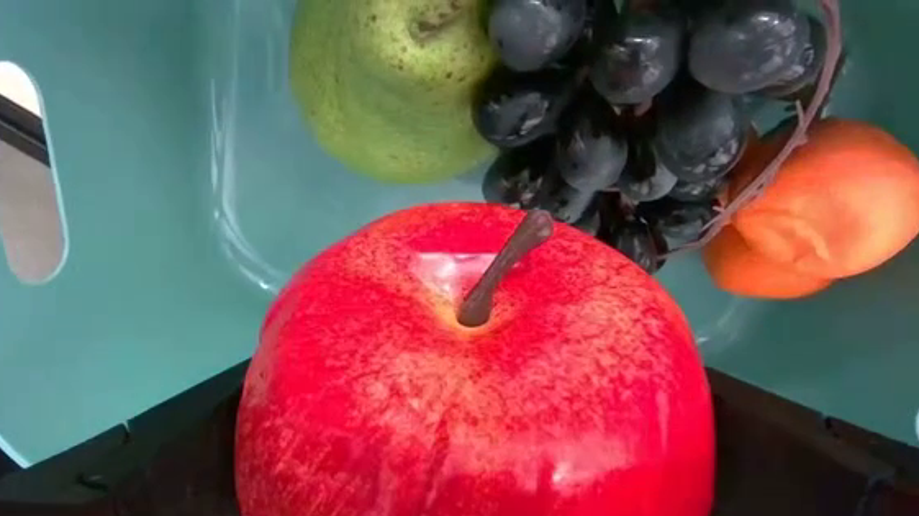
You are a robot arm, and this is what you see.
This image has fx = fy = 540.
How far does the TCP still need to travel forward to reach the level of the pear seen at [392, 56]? That'd be 3.3cm.
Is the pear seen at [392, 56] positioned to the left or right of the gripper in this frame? Left, as far as I can tell.
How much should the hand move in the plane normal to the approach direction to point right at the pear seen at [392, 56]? Move 1.6cm left and 6.3cm up.
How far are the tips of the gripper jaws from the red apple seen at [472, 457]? About 4.3cm from the red apple seen at [472, 457].
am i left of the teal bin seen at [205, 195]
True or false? false
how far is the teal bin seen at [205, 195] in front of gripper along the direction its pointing About 13.3cm, forward only.
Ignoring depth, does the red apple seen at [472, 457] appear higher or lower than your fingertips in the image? In the image, the red apple seen at [472, 457] appears lower than the fingertips.
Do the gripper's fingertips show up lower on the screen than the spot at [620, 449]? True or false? False.
